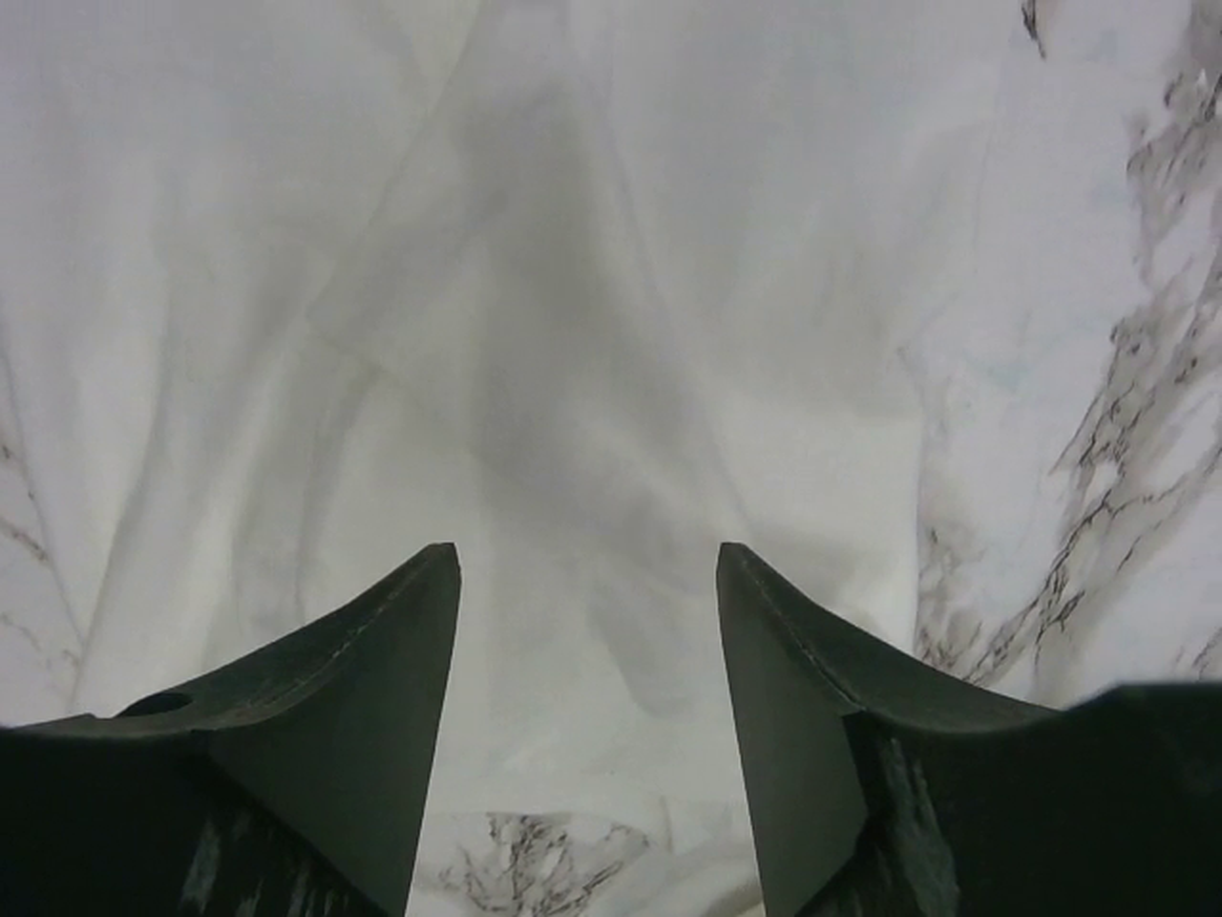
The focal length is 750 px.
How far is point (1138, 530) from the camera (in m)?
0.25
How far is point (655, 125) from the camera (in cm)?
16.6
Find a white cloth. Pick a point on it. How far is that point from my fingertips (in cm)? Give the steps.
Where the fingertips would meet: pixel (585, 561), depth ≈ 14.9 cm
White cloth: pixel (545, 285), depth ≈ 18.0 cm
Forward = object depth - fingertip depth = 18.0 - 14.9 = 3.1 cm
Right of the fingertips ≈ -1.1 cm
Down from the fingertips ≈ -6.2 cm
Total distance = sqrt(forward^2 + right^2 + down^2) = sqrt(3.1^2 + (-1.1)^2 + (-6.2)^2) = 7.0 cm
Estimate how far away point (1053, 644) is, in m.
0.27
